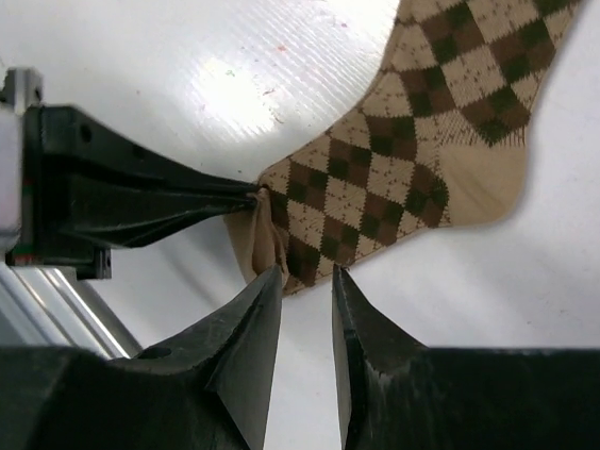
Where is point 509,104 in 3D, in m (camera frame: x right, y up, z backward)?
(0.107, 0.062, -0.209)

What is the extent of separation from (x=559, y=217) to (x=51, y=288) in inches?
15.42

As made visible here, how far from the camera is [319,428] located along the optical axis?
0.284 meters

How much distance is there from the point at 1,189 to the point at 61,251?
0.068 metres

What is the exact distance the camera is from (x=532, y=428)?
0.096 ft

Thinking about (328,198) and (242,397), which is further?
(328,198)

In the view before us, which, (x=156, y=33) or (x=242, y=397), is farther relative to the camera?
(x=156, y=33)

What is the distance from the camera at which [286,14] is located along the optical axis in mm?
253

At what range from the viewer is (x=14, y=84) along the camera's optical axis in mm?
172

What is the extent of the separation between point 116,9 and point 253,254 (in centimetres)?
20.7

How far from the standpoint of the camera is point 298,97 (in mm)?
258

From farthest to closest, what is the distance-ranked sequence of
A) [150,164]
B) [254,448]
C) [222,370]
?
1. [150,164]
2. [254,448]
3. [222,370]

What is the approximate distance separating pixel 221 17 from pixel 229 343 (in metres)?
0.249

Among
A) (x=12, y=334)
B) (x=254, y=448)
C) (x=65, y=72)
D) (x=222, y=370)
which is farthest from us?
(x=12, y=334)

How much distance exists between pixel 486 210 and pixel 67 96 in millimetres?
321

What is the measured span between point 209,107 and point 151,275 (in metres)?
0.135

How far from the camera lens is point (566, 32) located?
0.196 meters

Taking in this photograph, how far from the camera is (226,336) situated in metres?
0.086

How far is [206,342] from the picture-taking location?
0.273ft

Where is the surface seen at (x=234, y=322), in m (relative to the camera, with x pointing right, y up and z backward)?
(-0.015, -0.022, -0.094)

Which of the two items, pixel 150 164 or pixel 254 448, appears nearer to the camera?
pixel 254 448

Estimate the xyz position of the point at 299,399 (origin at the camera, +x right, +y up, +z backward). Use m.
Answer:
(0.000, -0.120, -0.288)

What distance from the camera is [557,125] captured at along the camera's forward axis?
20.3 centimetres
